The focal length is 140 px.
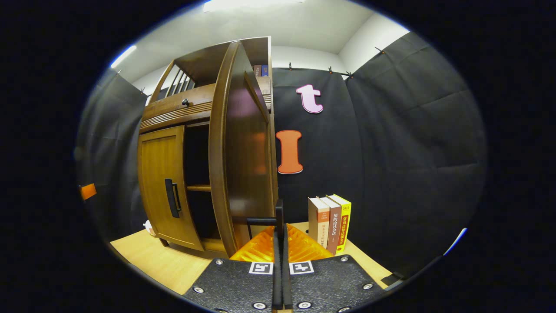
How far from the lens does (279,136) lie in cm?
90.9

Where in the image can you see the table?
(165, 265)

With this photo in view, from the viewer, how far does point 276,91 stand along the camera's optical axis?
3.109ft

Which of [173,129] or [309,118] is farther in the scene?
[309,118]

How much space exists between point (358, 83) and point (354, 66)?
32.64 inches

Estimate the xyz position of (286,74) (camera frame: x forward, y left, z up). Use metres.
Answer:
(0.981, -0.067, 0.827)

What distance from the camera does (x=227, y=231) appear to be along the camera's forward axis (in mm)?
107

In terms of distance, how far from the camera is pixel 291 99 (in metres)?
0.949

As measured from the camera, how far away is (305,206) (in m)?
0.904

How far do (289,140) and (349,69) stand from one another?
1.601 m

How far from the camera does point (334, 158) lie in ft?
3.023

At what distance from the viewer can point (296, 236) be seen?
0.338 feet

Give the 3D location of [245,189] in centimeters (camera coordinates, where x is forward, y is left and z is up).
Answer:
(16.2, 4.1, -4.1)

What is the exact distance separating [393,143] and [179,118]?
110.1cm

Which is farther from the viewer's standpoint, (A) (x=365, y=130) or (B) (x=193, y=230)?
(A) (x=365, y=130)

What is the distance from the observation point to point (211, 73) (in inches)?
28.13

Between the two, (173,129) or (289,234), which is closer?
(289,234)

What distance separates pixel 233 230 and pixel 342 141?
988mm
